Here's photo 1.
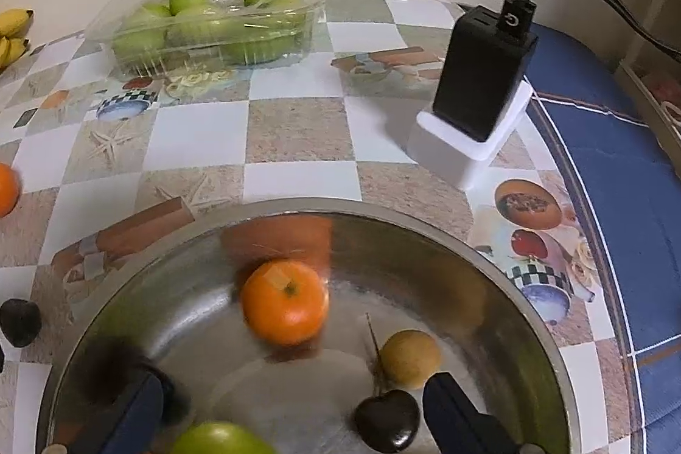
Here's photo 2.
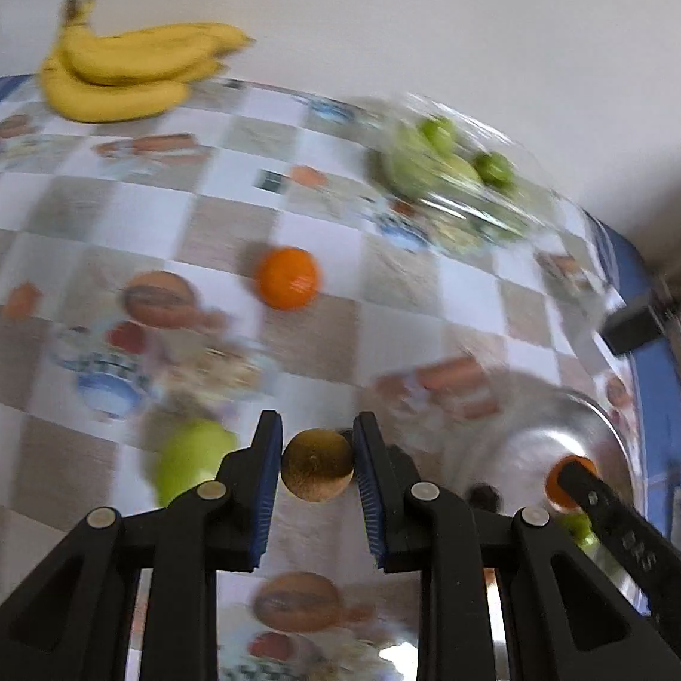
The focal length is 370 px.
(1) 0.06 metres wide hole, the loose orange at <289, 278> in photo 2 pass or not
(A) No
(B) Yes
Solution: (B)
